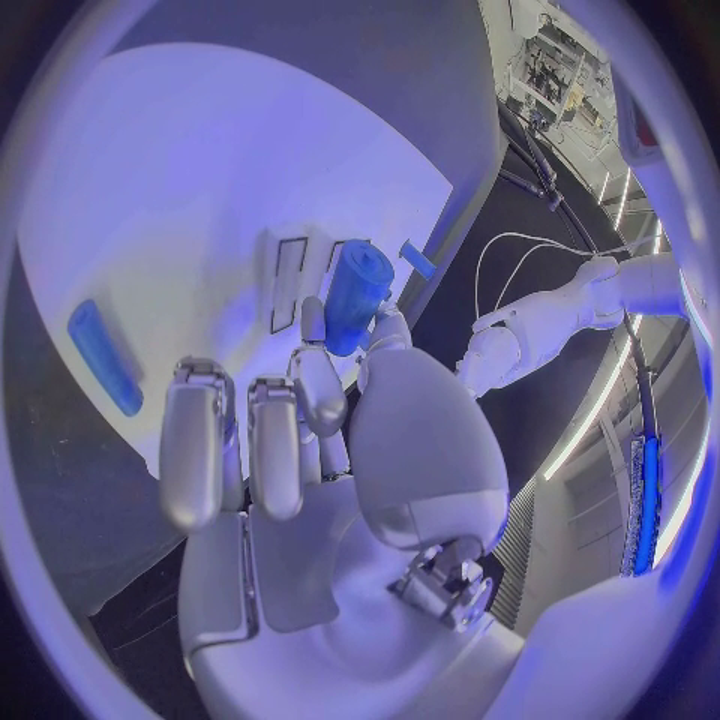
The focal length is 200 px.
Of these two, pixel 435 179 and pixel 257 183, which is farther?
pixel 435 179

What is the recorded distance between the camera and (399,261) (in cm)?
24.2

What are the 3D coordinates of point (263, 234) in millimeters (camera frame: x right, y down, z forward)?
(-47, -53, 93)

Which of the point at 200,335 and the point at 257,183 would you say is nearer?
the point at 257,183

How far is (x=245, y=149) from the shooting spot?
59mm

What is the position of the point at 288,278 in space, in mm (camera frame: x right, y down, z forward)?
(-38, -38, 112)

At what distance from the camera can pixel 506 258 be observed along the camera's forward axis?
54.1 cm

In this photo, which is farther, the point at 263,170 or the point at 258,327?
the point at 258,327

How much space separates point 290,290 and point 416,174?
0.153m

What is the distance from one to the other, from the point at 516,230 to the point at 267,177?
0.750 metres

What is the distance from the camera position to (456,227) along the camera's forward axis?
0.405 metres

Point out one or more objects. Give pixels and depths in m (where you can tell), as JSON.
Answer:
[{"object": "board", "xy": [197, 195], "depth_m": 0.056}, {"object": "blue bar", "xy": [107, 356]}]

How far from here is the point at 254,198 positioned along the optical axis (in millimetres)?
77

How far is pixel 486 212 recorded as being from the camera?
1.718ft

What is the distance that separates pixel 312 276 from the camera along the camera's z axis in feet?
0.411

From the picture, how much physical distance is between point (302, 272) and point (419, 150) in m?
0.143

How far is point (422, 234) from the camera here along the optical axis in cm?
25.8

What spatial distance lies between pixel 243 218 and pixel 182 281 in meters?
0.037
